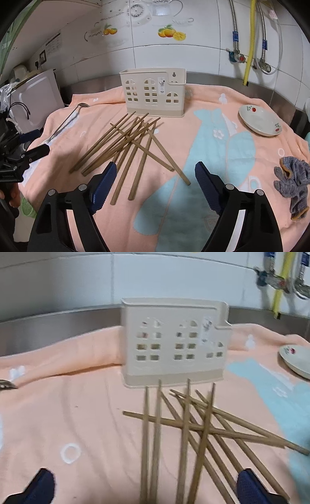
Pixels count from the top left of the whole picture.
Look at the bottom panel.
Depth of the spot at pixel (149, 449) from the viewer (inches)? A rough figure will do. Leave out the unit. 10
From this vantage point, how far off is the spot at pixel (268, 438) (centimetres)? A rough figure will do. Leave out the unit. 29
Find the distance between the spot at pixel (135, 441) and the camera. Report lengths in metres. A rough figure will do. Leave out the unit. 0.28
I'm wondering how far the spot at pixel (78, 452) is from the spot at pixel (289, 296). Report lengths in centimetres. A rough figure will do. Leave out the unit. 70
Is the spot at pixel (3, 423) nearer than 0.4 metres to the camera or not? yep
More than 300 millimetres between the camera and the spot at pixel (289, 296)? yep
